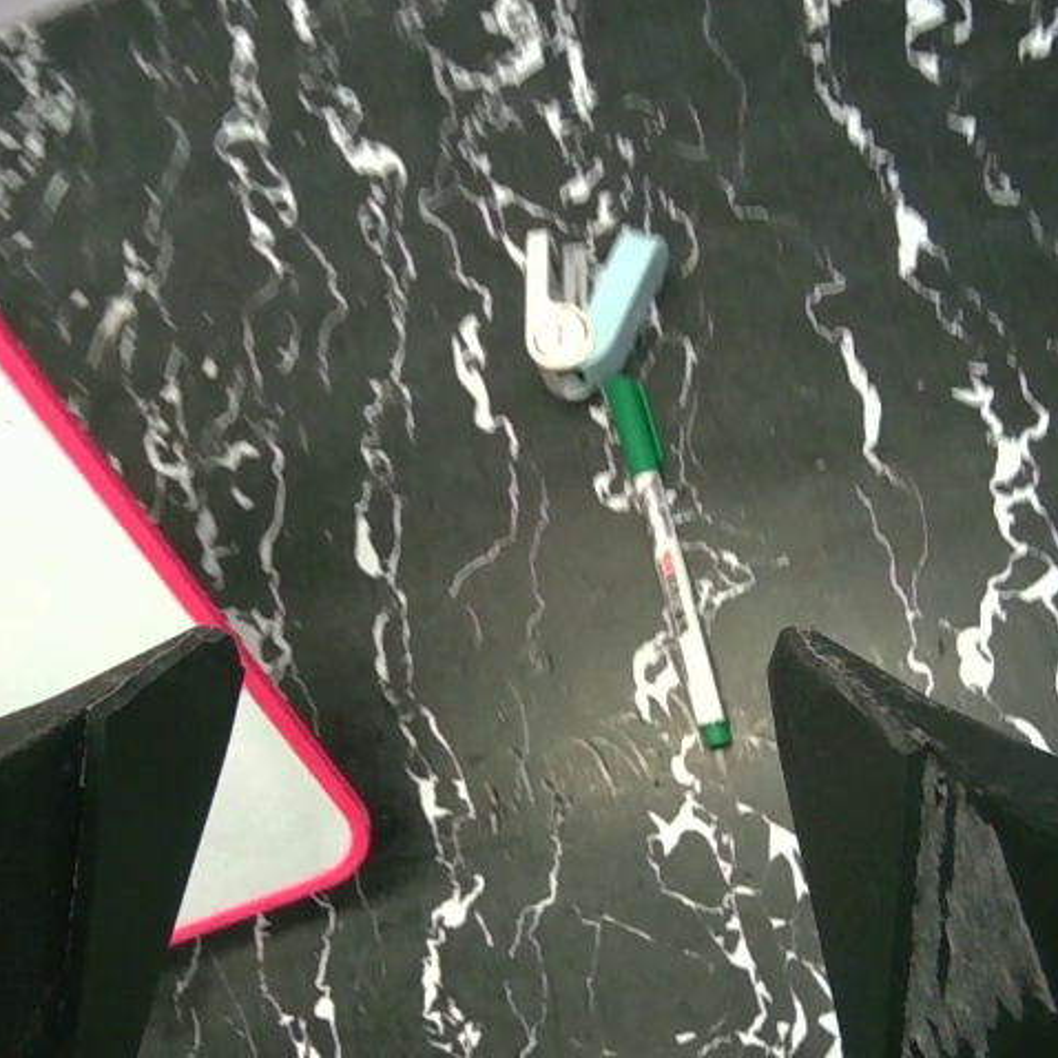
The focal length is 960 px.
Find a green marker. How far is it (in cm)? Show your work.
Location: (627, 406)
Edges: (620, 377), (724, 746)
Span in the image = sqrt((724 - 620)^2 + (746 - 377)^2) = 383 px
True span: about 13.9 cm
Distance = focal length * true span / span in the image = 960 * 13.9 / 383 = 34.8 cm
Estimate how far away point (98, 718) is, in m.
0.104
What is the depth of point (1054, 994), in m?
0.070
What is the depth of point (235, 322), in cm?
42.9
